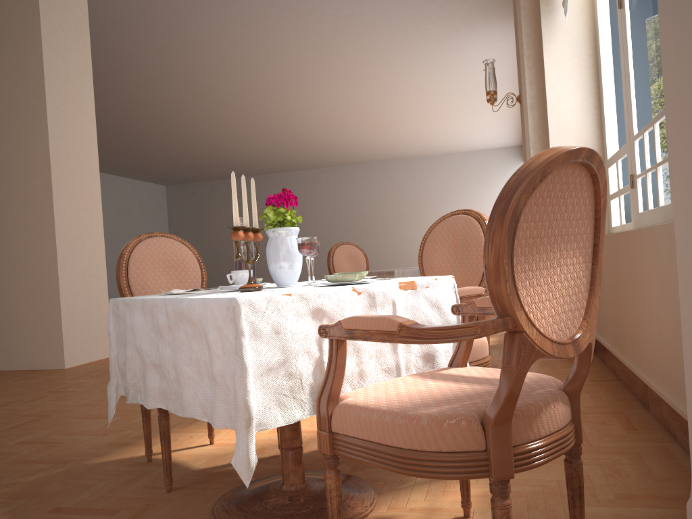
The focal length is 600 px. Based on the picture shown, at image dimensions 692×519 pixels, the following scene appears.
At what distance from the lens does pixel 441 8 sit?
785 cm

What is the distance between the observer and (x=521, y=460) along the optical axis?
3.80ft

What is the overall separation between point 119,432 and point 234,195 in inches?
72.4

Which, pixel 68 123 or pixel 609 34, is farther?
pixel 68 123

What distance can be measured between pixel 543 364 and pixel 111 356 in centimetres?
286

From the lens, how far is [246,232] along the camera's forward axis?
163 cm

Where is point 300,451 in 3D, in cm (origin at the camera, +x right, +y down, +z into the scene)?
(-14, 57, 185)

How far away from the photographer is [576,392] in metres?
1.31

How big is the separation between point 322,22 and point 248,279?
7.21 meters

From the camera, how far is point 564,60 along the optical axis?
165 inches

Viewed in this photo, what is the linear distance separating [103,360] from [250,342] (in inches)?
189

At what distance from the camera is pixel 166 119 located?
40.8ft

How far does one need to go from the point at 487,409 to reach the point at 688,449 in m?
1.33

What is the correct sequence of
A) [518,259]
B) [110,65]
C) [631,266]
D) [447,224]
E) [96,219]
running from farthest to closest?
[110,65]
[96,219]
[631,266]
[447,224]
[518,259]

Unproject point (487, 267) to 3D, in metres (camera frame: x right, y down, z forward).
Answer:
(0.26, 0.00, 1.08)

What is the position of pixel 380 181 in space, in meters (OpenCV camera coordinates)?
(1.12, -2.76, 19.37)

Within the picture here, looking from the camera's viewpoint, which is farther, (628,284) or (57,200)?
(57,200)

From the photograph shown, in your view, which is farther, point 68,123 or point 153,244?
point 68,123

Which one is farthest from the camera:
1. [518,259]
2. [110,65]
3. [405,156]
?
[405,156]

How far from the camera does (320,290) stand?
1478mm

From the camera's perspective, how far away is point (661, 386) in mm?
2373

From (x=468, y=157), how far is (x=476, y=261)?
55.6 ft

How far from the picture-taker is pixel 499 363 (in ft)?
13.3
